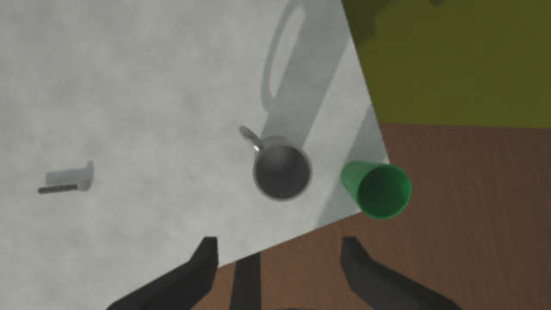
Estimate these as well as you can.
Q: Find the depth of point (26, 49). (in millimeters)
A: Somewhere near 325 mm.
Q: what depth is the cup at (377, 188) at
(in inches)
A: Its depth is about 14.3 in.
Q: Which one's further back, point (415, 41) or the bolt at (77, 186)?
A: Point (415, 41) is further.
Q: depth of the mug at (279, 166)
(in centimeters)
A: It's about 37.0 cm away.
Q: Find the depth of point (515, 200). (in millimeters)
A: 1216 mm from the camera.
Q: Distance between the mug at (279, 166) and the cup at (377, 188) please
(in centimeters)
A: My estimate is 15.1 cm.
